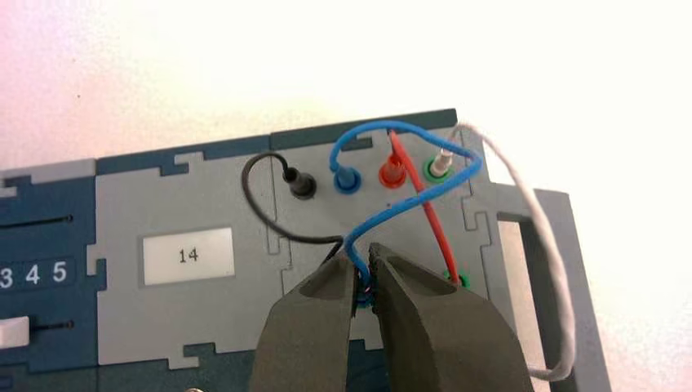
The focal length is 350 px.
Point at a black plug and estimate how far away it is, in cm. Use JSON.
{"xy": [299, 180], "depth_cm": 15.9}
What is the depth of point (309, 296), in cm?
8.9
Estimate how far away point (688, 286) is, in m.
0.210
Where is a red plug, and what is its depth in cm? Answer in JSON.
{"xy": [392, 171], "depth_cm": 17.4}
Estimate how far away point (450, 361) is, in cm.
7.0
